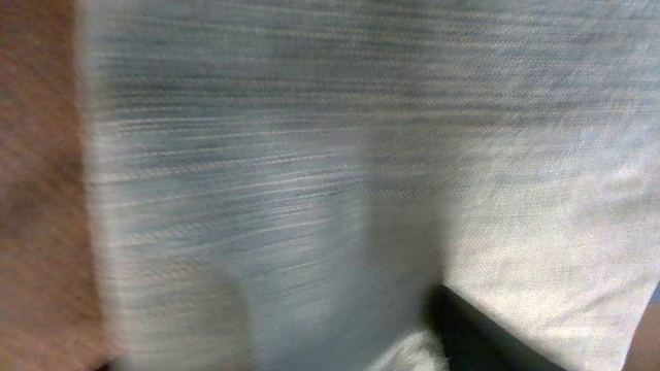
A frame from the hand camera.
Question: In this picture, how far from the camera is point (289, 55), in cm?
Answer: 6.3

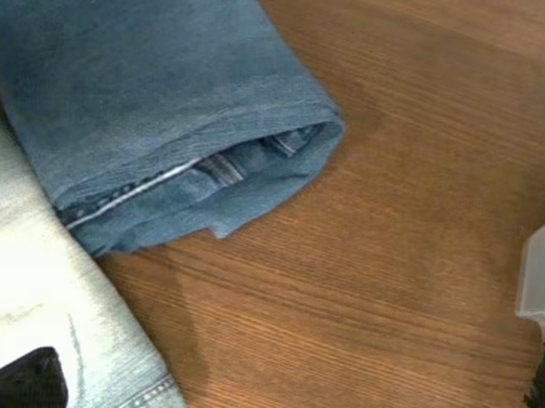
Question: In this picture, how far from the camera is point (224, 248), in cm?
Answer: 33.5

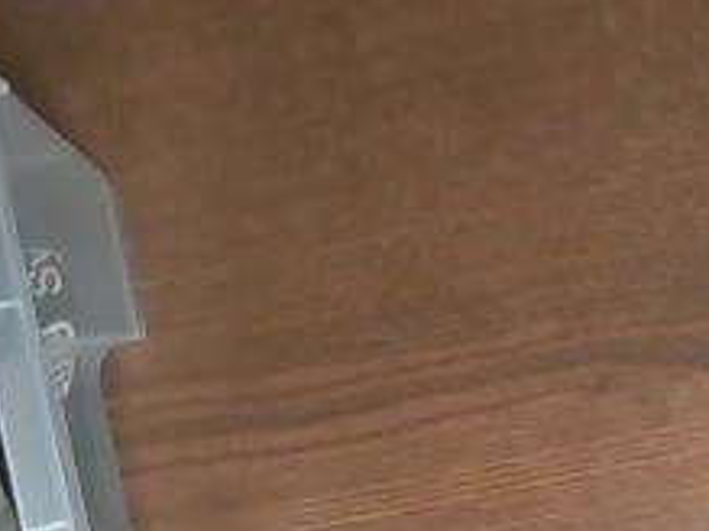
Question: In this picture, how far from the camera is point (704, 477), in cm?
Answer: 34.8

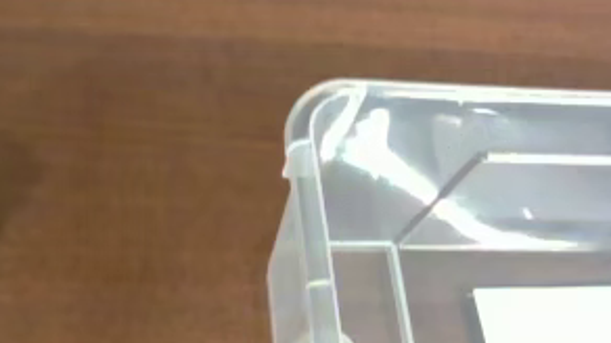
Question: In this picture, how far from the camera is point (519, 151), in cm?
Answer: 33.6

